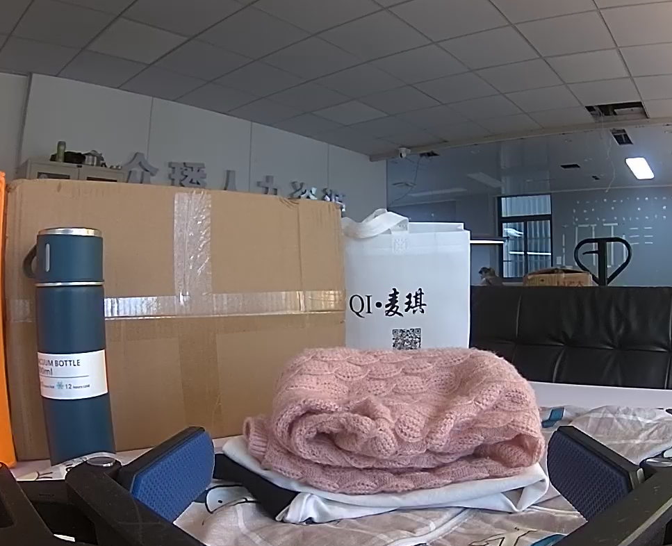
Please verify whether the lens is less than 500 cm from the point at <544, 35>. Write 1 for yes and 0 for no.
1
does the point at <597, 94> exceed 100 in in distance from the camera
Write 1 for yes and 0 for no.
1
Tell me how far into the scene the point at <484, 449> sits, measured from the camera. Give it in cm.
Depth: 31.4 cm.
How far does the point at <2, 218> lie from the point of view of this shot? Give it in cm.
Maybe 40.3 cm.
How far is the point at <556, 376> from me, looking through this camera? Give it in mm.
Its depth is about 1489 mm.
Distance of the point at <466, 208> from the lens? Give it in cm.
542.3 cm from the camera.
